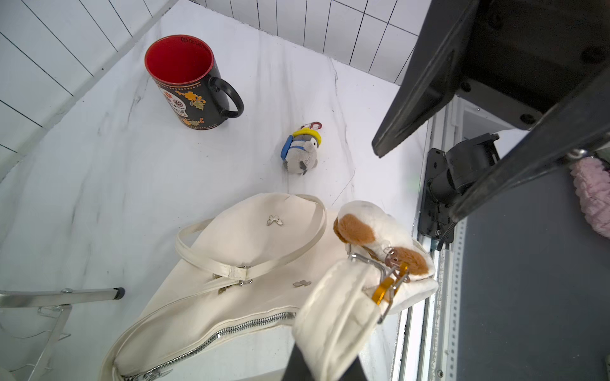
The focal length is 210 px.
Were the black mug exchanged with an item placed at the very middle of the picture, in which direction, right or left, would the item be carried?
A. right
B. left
B
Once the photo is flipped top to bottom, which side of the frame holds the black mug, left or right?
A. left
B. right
A
